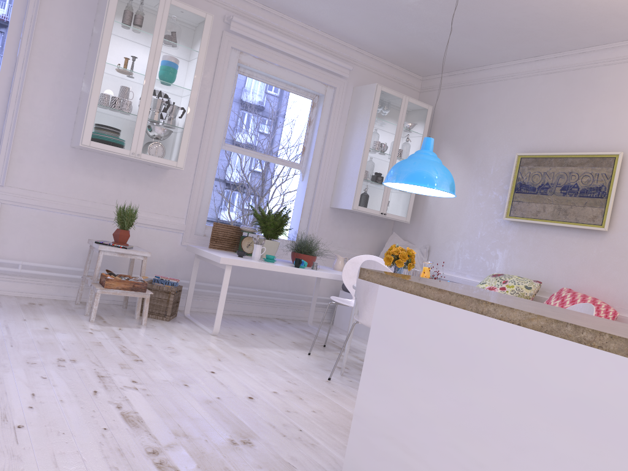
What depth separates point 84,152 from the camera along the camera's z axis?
4.46 meters

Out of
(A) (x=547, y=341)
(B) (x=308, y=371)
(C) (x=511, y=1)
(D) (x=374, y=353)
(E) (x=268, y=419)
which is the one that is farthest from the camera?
(C) (x=511, y=1)

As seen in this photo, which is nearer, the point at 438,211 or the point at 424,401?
the point at 424,401

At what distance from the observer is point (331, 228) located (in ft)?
19.3

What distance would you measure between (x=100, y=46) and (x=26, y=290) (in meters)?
1.98

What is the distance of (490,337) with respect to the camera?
1.63 meters

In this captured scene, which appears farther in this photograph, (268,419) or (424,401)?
(268,419)

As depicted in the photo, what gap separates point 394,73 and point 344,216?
5.63 feet

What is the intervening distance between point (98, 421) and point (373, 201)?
389 centimetres

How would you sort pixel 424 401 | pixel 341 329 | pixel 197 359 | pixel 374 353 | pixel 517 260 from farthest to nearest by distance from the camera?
pixel 341 329
pixel 517 260
pixel 197 359
pixel 374 353
pixel 424 401

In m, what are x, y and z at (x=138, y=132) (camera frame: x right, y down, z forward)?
(-1.38, -0.81, 4.28)

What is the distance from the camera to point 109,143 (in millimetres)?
4175

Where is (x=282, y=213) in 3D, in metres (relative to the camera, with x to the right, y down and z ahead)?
(-0.28, -0.20, 4.84)

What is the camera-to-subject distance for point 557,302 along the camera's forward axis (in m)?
4.20

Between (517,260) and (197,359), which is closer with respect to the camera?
(197,359)

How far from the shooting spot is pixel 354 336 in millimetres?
5376

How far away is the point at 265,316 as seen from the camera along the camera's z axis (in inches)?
216

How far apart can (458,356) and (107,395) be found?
170 cm

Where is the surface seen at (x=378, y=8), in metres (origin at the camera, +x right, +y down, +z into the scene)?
(0.55, -1.95, 4.66)

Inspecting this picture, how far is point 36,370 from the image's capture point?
271cm

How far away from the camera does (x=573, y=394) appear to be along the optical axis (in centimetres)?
140

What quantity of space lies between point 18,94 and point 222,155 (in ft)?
15.1

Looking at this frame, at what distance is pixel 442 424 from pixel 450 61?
15.3 ft
